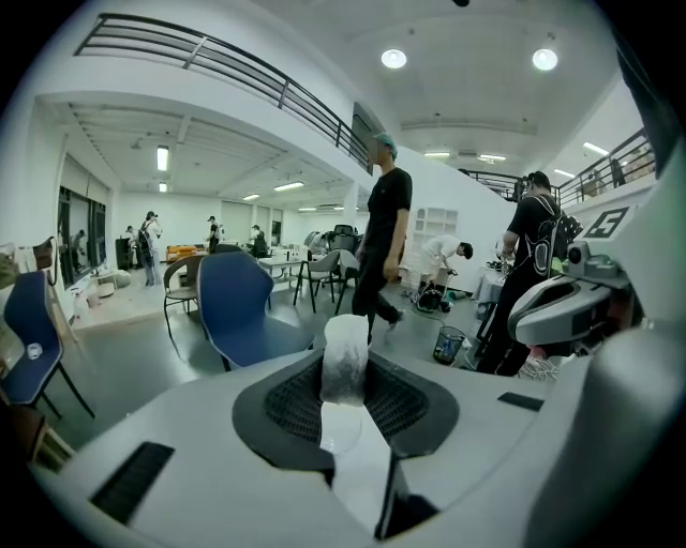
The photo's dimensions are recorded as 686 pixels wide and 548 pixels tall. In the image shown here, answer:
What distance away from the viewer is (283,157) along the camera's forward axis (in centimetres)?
312.0

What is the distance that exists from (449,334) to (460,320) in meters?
1.255

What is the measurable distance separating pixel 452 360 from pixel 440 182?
4.354 metres

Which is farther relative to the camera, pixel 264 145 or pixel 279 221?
pixel 279 221

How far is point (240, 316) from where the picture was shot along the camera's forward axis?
0.820 meters

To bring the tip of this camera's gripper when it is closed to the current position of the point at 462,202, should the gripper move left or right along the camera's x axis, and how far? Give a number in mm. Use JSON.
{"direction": "right", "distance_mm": 3090}

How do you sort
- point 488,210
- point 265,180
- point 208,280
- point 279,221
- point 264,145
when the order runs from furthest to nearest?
point 279,221 > point 265,180 > point 488,210 > point 264,145 > point 208,280

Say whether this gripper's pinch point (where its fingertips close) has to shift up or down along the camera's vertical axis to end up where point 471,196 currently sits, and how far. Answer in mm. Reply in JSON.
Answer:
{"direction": "up", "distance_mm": 2035}

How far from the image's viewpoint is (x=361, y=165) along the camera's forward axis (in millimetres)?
4815

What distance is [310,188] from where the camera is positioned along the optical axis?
5.353m

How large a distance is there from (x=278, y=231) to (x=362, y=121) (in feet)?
20.501

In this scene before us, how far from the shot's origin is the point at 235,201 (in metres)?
5.900

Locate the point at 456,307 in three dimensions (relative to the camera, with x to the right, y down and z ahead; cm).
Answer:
(229.4, 74.4, 289.7)

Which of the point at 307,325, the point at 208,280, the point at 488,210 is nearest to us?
the point at 208,280

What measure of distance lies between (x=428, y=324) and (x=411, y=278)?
187.6cm

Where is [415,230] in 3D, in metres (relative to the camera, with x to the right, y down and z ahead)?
(1.966, -1.140, 4.196)

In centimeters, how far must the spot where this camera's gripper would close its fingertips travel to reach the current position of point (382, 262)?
115.3

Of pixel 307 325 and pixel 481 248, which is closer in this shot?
pixel 307 325

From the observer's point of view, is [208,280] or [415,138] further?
[415,138]

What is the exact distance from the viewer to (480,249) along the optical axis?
11.364 ft

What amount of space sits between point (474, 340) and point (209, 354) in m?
3.045

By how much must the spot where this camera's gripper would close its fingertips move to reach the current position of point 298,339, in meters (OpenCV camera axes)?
(-0.254, 0.315, 0.704)

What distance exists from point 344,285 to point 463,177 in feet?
14.431

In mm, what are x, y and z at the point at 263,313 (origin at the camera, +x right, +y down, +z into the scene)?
(-537, 275, 986)

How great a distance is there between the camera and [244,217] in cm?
639.7

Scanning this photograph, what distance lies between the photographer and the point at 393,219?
46.99 inches

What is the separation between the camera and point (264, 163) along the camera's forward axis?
137.07 inches
